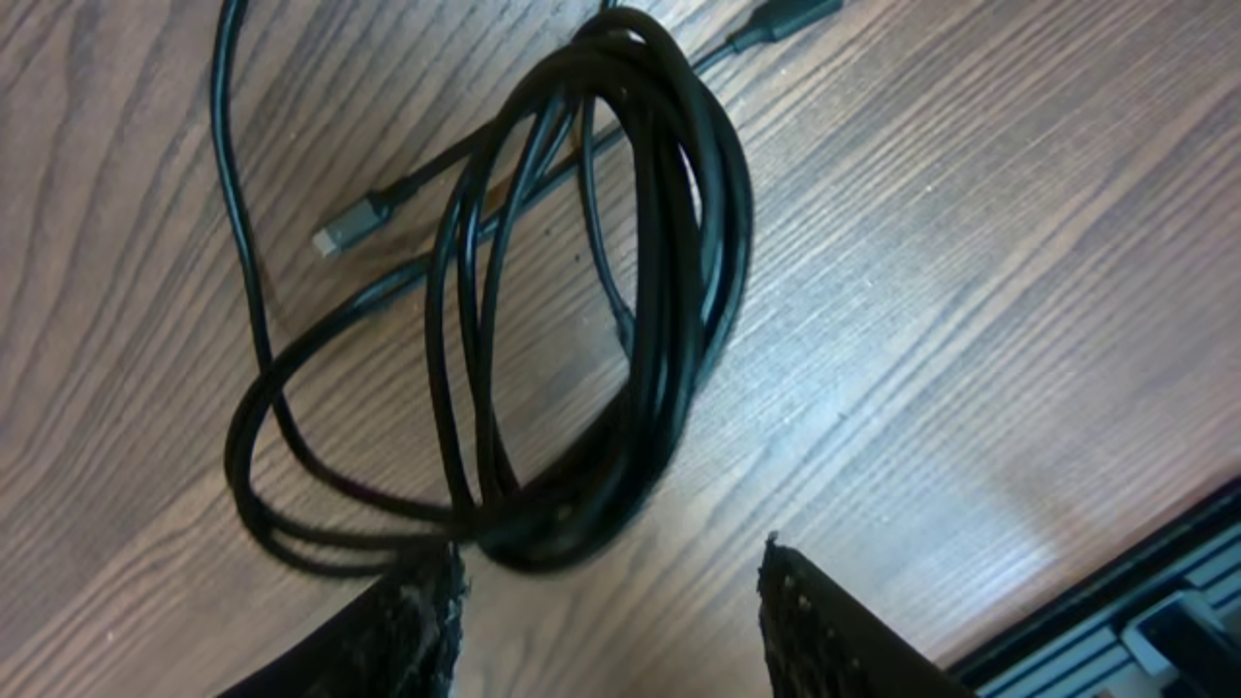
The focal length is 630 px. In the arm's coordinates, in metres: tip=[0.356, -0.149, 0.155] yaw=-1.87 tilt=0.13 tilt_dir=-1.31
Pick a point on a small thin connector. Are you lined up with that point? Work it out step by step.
Small thin connector: pixel (363, 216)
Going straight down, the gripper lands at: (575, 279)
Gap right in the image ≈ -0.074 m
Gap up in the image ≈ 0.027 m
Image right, in the arm's axes = (cos(yaw), sin(yaw)) = (cos(-1.87), sin(-1.87)) = (-0.295, -0.956)
Image up, in the arm's axes = (-sin(yaw), cos(yaw)) = (0.956, -0.295)
Move = gap right * image right + gap up * image up = -0.074 * (-0.295, -0.956) + 0.027 * (0.956, -0.295) = (0.048, 0.063) m
Target = tip + move = (0.356, -0.149) + (0.048, 0.063) = (0.404, -0.086) m
Length of the move = sqrt(0.048^2 + 0.063^2) = 0.079 m
Lined up (within 0.02 m)? 0.079 >= 0.02, so no
